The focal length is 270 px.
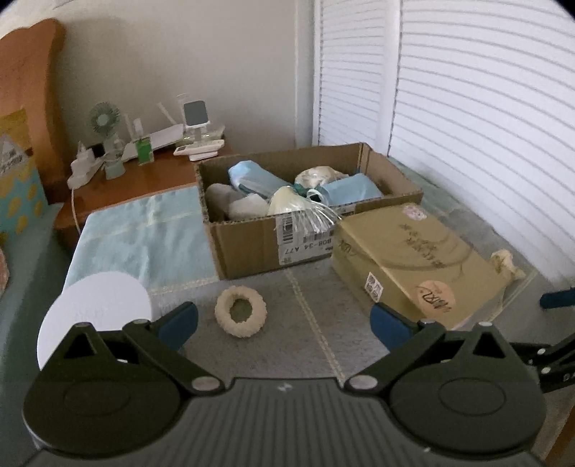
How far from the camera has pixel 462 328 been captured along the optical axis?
14.0 cm

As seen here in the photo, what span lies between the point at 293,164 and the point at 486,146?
0.294m

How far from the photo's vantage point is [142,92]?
0.676 meters

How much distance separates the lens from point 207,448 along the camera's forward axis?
39 mm

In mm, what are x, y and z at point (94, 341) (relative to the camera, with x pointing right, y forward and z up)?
(-64, 69, -34)

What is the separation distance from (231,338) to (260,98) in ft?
2.815

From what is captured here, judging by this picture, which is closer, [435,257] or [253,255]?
[435,257]

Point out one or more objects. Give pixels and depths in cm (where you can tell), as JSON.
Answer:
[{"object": "wooden nightstand", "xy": [144, 175], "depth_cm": 58.6}, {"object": "open cardboard box", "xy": [251, 241], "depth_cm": 22.4}, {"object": "closed tan box", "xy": [413, 262], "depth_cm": 17.7}, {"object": "white disc", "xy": [93, 316], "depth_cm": 13.3}, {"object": "fluffy cream ring", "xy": [240, 311]}]

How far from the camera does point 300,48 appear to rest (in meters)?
0.748

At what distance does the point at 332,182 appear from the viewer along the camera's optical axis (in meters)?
0.263

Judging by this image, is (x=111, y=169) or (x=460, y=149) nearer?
(x=460, y=149)

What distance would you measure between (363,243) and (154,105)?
840mm

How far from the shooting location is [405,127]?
456 millimetres

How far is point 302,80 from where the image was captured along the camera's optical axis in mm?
826

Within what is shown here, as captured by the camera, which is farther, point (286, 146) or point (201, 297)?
point (286, 146)

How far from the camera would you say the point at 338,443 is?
0.134ft

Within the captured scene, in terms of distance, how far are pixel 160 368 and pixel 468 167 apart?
0.455 metres

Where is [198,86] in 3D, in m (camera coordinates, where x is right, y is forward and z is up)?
(-0.283, 0.739, 0.509)
